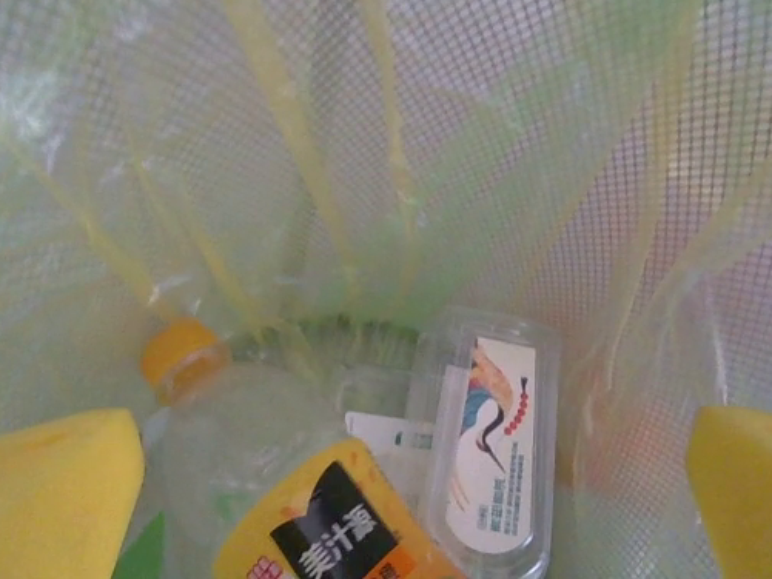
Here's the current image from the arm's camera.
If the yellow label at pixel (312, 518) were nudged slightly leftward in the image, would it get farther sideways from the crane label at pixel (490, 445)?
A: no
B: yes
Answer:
B: yes
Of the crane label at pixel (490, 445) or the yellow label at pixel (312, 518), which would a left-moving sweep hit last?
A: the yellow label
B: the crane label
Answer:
A: the yellow label
